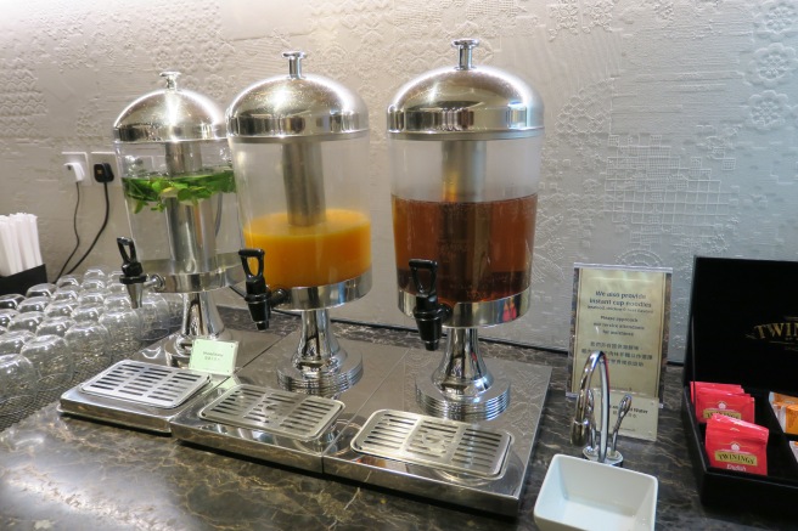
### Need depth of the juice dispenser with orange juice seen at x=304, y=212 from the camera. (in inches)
The juice dispenser with orange juice seen at x=304, y=212 sits about 40.5 in away.

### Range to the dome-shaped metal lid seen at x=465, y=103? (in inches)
34.1 in or so.

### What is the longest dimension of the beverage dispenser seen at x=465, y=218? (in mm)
Somewhere around 498 mm.

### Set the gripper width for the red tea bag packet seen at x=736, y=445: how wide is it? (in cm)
About 6.5 cm.

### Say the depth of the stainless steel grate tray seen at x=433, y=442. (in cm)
The stainless steel grate tray seen at x=433, y=442 sits about 95.3 cm away.

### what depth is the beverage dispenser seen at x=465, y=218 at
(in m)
Looks like 0.916 m.

